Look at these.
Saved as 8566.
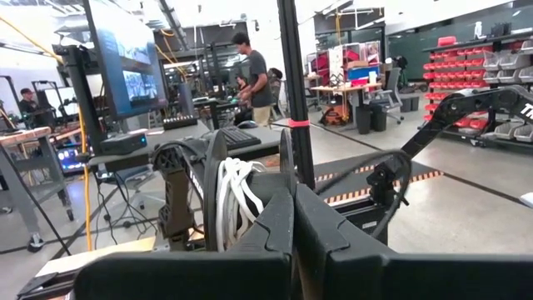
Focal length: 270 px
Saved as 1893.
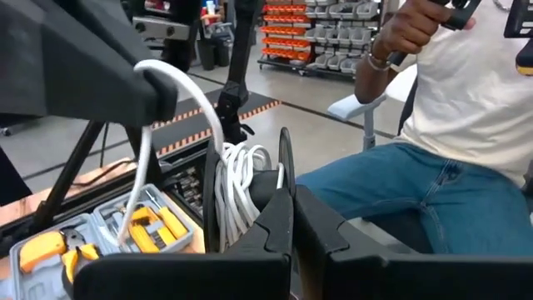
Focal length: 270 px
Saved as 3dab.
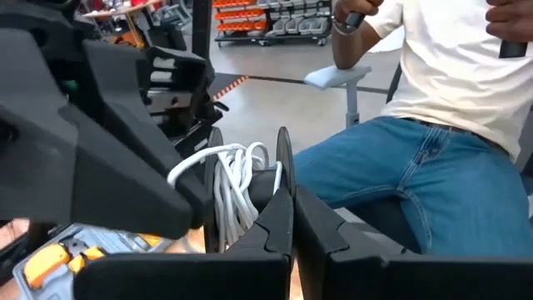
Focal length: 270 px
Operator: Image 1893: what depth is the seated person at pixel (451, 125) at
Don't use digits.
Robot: sixty-five centimetres
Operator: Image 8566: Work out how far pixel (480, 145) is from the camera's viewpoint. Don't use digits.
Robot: three hundred eleven centimetres
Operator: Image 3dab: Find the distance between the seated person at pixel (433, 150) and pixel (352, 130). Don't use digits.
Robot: twenty centimetres
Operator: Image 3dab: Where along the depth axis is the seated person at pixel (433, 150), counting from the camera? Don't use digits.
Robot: sixty-four centimetres
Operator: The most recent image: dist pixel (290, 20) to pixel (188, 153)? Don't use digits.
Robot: three hundred five centimetres
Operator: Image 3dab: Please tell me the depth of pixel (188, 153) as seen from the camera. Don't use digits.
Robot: seventy-two centimetres
